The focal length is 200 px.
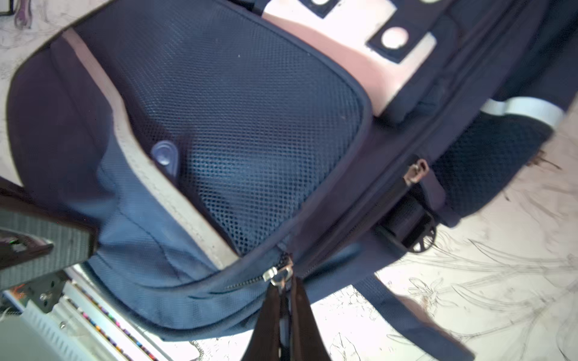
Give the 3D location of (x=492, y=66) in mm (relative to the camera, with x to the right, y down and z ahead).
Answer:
(112, -55, 109)

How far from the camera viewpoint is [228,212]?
9.2 cm

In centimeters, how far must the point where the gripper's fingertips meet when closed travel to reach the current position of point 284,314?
1.8

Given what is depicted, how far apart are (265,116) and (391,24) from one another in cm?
8.7

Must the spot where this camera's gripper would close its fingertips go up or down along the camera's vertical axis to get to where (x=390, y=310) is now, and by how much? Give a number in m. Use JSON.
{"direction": "down", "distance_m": 0.081}

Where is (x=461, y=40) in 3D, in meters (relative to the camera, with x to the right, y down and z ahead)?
(0.099, -0.071, 0.113)

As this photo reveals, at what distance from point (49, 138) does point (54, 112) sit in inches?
0.70

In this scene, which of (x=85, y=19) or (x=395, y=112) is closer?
(x=395, y=112)

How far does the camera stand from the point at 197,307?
96 millimetres

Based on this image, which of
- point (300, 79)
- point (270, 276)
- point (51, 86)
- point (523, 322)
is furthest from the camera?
point (523, 322)

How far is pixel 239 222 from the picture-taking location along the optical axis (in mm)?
90

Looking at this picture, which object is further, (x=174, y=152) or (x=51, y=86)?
(x=51, y=86)

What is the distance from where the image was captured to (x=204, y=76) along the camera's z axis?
4.68 inches

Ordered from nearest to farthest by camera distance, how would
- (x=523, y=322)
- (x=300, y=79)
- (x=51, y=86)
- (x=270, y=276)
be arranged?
1. (x=270, y=276)
2. (x=300, y=79)
3. (x=51, y=86)
4. (x=523, y=322)

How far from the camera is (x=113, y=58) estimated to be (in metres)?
0.134

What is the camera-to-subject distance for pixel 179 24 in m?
0.136

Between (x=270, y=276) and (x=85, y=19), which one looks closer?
(x=270, y=276)

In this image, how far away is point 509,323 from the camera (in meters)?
0.191

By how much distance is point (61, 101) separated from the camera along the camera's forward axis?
0.129 metres

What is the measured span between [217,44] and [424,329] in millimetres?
296

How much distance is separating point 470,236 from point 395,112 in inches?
7.04

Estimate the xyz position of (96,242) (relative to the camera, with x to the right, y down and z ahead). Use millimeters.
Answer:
(-93, 31, 102)

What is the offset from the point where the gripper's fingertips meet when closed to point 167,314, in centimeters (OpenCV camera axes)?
(-5.6, 1.4, 0.6)

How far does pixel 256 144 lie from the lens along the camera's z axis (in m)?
0.099

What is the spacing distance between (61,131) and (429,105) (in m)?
0.209

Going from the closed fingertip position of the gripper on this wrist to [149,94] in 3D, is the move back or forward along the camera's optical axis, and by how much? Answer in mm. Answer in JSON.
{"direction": "forward", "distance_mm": 27}

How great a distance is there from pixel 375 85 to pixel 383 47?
25 millimetres
